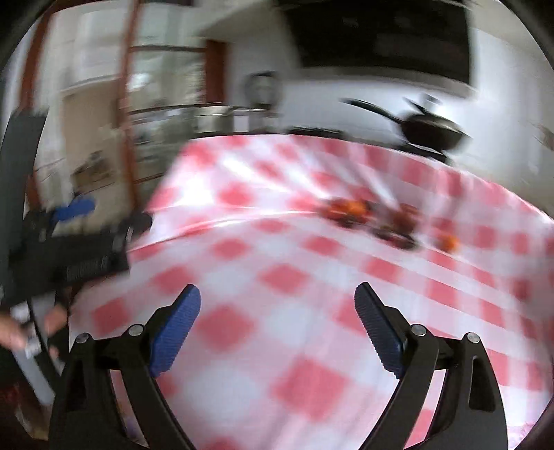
The camera is separated from the spot at (405, 194) by 17 inches.
A string stretched from the spot at (342, 89) to the spot at (301, 258) would measure 40 inches.
In terms of distance to the camera, between the spot at (386, 197) and the spot at (301, 258) the larger belongs to the spot at (386, 197).
The distance from the camera to the spot at (342, 89) is 36 inches.
